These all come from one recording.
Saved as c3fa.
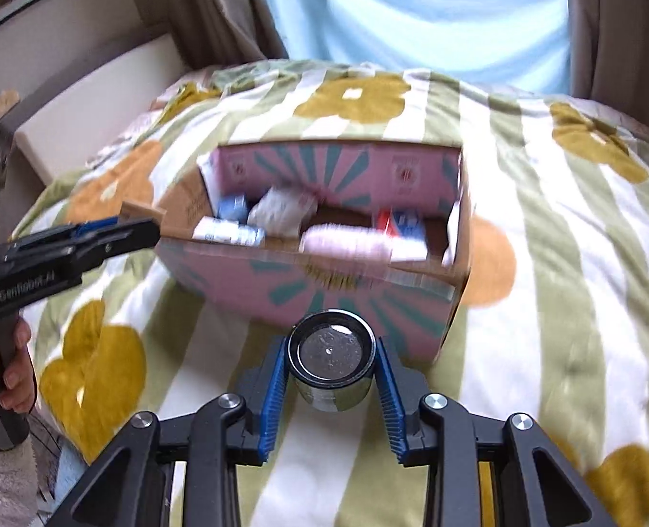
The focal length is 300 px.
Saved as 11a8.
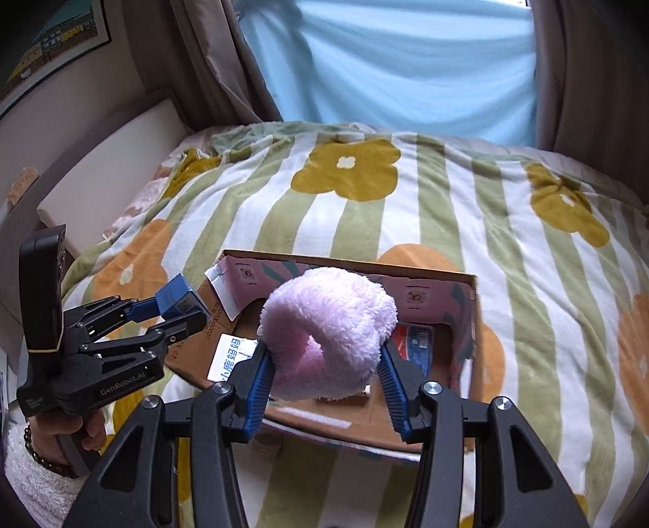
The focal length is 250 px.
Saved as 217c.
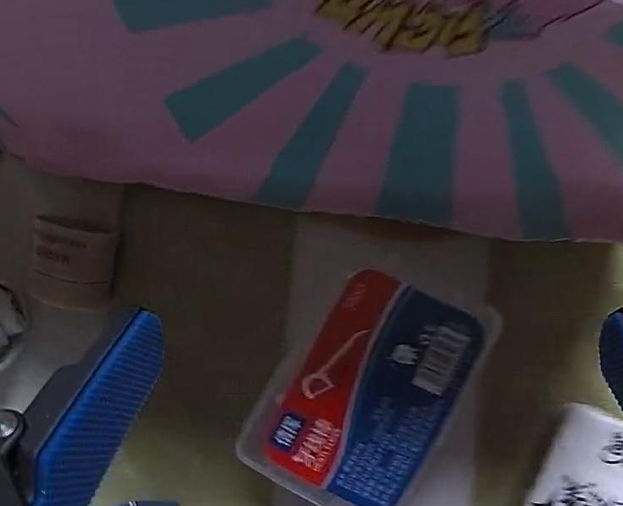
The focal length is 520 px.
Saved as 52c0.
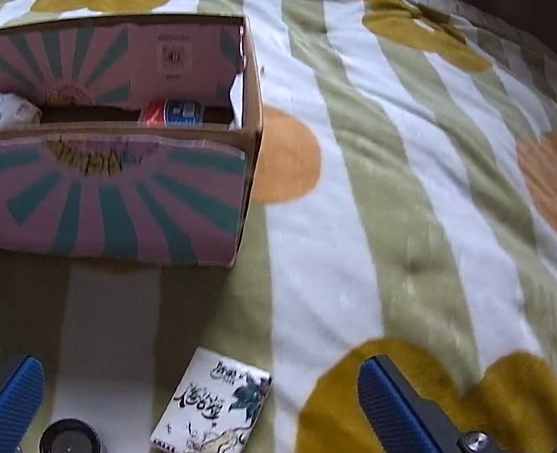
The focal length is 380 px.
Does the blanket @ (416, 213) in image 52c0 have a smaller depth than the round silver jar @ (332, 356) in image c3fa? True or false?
false
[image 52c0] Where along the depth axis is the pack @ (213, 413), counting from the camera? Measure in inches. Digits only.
7.1
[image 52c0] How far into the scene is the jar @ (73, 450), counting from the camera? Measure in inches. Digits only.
6.1
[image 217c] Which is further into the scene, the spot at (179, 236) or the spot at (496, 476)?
spot at (179, 236)
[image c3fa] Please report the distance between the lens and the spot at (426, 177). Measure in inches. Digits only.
11.3
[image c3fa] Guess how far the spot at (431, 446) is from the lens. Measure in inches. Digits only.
2.4
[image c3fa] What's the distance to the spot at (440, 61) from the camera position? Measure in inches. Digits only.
31.1
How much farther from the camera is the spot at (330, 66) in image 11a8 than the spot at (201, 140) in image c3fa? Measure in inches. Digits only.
7.3
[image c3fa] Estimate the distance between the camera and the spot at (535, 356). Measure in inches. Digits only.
7.5
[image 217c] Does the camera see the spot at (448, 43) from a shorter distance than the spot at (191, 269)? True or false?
true
